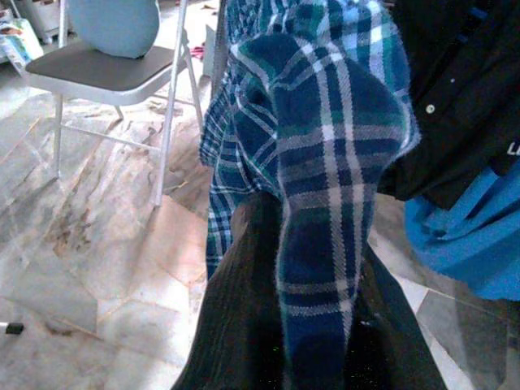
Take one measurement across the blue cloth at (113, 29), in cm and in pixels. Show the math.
Physical size ≈ 25.3 cm
Opposite edges: (75, 29), (158, 29)
Size in the image = 158 - 75 = 83 px
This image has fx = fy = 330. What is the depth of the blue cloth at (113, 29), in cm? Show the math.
Depth = focal length × physical size / size in the image = 330 × 25.3 / 83 = 100.6 cm
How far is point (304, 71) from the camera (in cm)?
6.3
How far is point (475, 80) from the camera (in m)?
0.516
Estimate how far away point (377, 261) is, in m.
0.073
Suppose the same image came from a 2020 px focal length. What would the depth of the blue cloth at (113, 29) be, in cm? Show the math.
Depth = focal length × physical size / size in the image = 2020 × 25.3 / 83 = 615.7 cm
